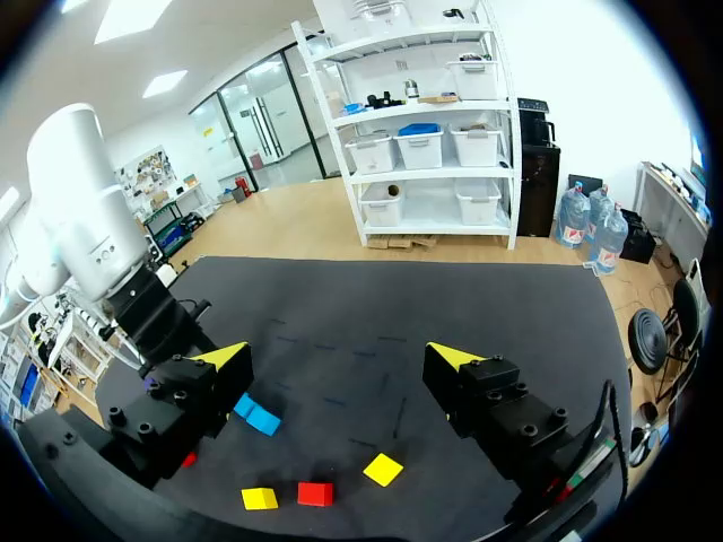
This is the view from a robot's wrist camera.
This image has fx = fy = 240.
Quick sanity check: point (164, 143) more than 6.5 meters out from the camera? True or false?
False
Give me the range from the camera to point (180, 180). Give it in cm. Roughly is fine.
368 centimeters
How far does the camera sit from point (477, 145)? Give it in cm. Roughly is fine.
108 centimeters
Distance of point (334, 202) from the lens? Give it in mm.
2720 millimeters
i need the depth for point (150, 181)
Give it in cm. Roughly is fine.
315 centimeters
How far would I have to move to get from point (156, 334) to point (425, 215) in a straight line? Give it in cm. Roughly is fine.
169 centimeters
